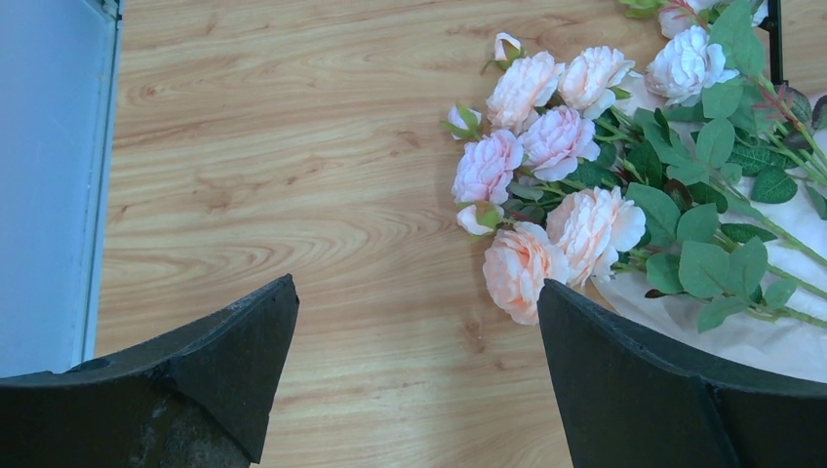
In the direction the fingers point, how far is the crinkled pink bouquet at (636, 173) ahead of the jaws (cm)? 16.2 centimetres
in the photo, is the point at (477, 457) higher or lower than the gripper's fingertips lower
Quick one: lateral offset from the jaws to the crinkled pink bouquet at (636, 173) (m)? 0.167 metres right
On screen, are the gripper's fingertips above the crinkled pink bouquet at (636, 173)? no
